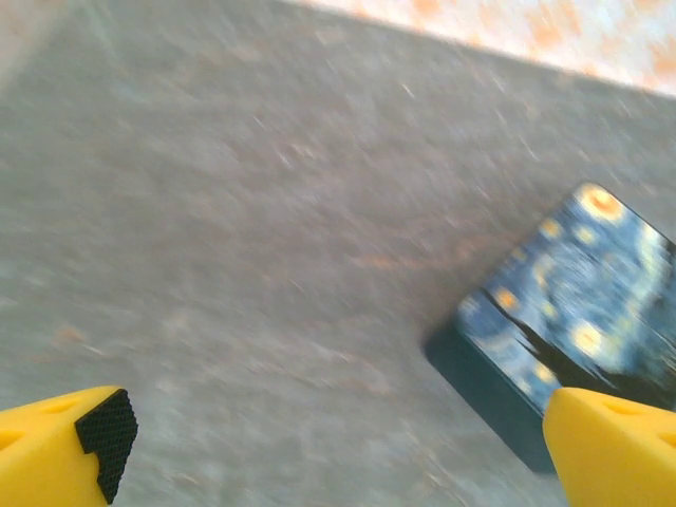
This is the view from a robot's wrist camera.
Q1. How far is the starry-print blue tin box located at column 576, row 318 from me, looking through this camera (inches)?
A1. 10.2

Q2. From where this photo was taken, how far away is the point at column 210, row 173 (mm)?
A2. 368

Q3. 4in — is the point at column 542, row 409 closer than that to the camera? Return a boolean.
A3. false

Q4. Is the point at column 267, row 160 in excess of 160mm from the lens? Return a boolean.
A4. true

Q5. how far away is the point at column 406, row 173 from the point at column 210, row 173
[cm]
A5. 17.9

